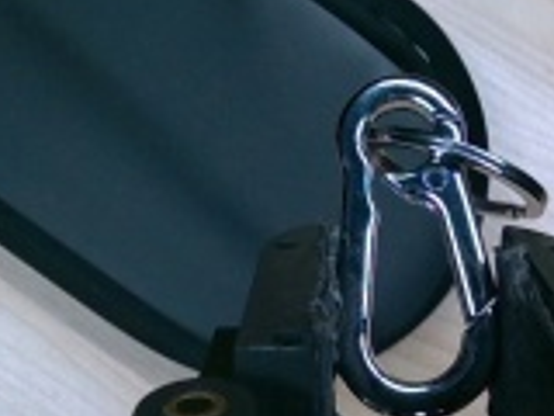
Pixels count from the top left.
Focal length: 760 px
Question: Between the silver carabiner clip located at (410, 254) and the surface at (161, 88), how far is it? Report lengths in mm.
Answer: 115

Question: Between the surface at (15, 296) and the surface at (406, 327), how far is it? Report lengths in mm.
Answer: 147

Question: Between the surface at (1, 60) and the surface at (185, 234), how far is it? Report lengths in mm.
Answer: 97

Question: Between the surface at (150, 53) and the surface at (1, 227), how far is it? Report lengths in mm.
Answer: 86

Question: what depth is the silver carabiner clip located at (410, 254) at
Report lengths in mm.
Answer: 285

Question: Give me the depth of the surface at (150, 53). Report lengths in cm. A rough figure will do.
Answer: 30

